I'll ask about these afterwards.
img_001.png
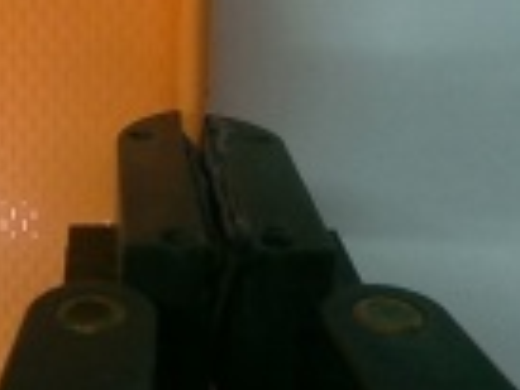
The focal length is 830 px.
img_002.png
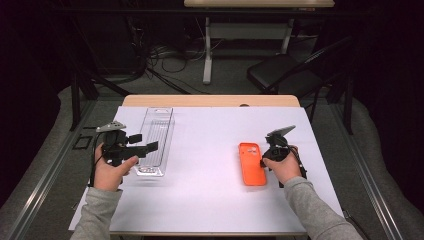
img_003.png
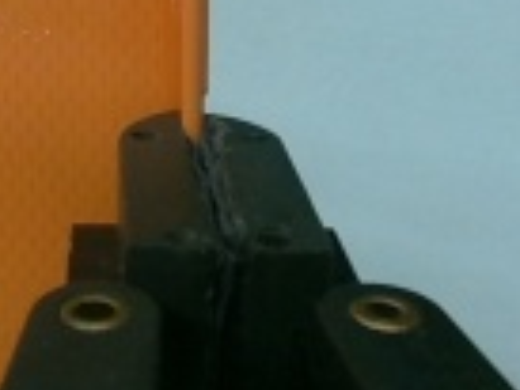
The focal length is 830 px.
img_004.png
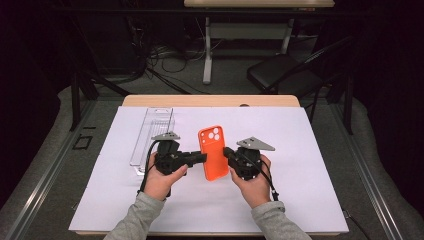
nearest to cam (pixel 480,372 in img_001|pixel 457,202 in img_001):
pixel 480,372 in img_001
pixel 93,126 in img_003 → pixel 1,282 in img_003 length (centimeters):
2.2
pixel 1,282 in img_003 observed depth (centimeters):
9.7
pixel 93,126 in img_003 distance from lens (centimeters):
9.4
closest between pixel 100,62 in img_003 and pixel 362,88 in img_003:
pixel 100,62 in img_003
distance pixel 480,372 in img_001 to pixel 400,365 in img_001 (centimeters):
0.6
